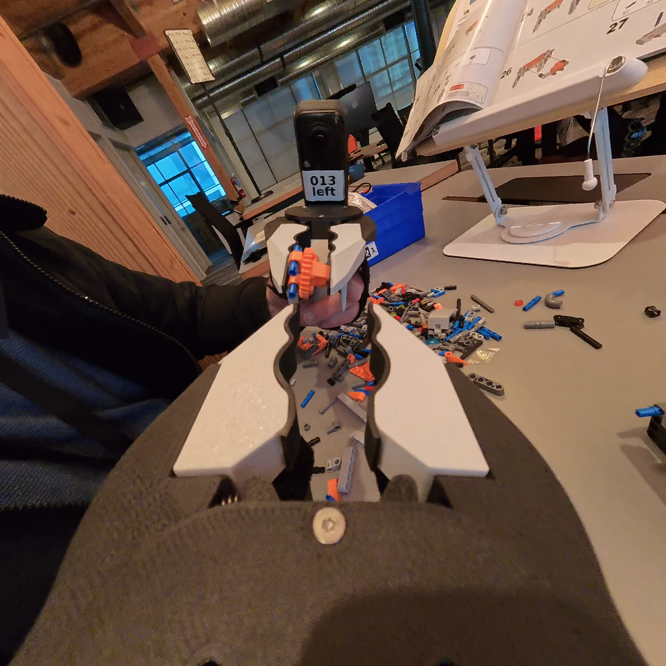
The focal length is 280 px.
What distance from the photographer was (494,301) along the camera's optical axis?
1.100ft

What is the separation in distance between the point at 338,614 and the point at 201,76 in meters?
3.190

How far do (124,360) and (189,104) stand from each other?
19.027 ft

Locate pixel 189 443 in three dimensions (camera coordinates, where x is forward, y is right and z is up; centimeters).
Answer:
(6.7, -3.5, -2.6)

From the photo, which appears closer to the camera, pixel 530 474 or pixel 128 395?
pixel 530 474

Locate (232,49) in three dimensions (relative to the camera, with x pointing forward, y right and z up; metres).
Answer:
(4.700, -1.683, 4.770)

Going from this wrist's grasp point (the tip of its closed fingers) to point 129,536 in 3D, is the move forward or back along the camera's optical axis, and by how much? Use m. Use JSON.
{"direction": "back", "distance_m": 0.101}

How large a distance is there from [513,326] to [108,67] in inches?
228.77

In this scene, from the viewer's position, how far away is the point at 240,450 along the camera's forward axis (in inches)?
2.59

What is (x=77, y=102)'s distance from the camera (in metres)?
3.806

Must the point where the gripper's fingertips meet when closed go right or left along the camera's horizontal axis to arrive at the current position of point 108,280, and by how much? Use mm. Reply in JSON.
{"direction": "left", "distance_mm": 299}

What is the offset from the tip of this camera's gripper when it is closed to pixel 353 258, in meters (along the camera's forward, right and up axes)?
(0.033, 0.013, 0.034)

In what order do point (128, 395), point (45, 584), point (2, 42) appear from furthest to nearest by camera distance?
point (2, 42)
point (128, 395)
point (45, 584)

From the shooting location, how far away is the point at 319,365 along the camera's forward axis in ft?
1.245

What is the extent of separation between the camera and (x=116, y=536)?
51 mm

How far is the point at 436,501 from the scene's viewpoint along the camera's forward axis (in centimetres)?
6.4

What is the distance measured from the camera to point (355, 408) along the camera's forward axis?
28.4 centimetres

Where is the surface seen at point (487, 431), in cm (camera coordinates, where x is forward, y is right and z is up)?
(7.1, 3.9, -2.5)

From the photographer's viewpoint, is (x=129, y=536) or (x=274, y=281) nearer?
(x=129, y=536)

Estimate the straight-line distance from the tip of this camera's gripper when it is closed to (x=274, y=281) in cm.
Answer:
4.4

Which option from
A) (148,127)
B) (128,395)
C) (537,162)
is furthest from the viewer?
(148,127)

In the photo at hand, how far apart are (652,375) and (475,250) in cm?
28.9

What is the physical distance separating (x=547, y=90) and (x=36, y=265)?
53.2 cm

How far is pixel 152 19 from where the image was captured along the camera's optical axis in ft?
11.976

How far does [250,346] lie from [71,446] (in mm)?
256

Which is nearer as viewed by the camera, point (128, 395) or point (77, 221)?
point (128, 395)

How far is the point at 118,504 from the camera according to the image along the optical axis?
0.056 m
